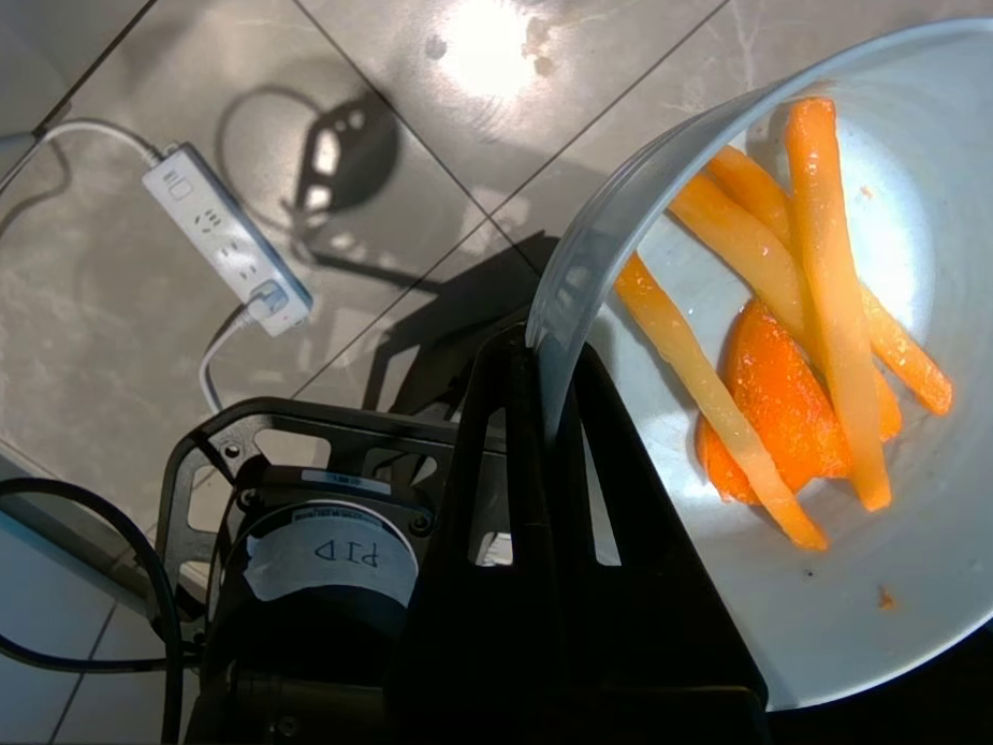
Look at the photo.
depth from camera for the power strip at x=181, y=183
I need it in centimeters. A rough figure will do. Roughly 70 cm
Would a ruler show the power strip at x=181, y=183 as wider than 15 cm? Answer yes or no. No
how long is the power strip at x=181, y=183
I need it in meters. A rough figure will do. Roughly 0.21 m
